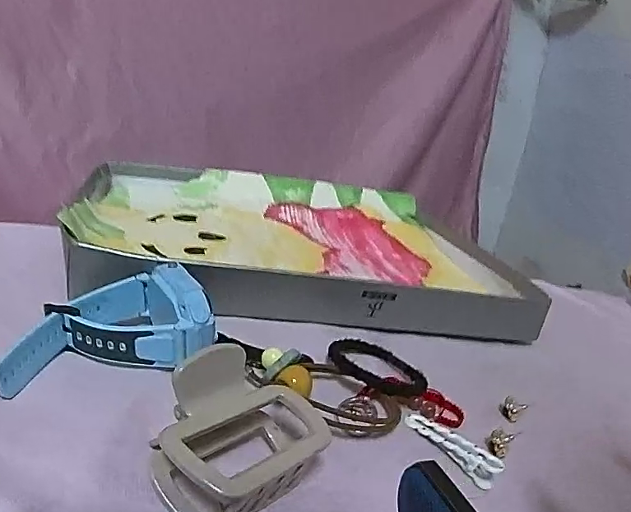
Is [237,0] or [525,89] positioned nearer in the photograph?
[237,0]

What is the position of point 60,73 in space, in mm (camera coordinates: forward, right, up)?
(873, -482, 383)

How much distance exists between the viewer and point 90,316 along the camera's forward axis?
0.23 meters

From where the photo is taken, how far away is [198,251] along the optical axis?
14.36 inches

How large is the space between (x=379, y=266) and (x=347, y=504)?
0.886 ft

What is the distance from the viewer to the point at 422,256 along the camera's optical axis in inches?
19.37

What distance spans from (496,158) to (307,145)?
0.66 metres

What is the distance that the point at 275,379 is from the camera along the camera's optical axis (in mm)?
228

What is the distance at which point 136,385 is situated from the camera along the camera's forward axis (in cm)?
20.8

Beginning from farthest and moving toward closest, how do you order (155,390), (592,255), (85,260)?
(592,255)
(85,260)
(155,390)

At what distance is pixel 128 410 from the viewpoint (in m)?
0.19

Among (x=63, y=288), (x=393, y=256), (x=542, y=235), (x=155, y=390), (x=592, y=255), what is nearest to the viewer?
(x=155, y=390)

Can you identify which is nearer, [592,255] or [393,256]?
[393,256]

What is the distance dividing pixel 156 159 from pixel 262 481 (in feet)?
3.17

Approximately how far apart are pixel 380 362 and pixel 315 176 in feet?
3.04

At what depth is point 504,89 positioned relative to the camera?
1.40 m

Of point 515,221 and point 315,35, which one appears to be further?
point 515,221

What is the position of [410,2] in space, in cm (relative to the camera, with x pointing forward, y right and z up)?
(113.2, 26.4, 62.2)

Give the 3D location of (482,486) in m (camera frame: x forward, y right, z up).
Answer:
(0.208, 0.082, -0.101)

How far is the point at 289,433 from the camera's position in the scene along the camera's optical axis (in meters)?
0.19

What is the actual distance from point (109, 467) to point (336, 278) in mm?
165

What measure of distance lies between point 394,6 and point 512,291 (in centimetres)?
95.1

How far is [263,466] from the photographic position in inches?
5.93
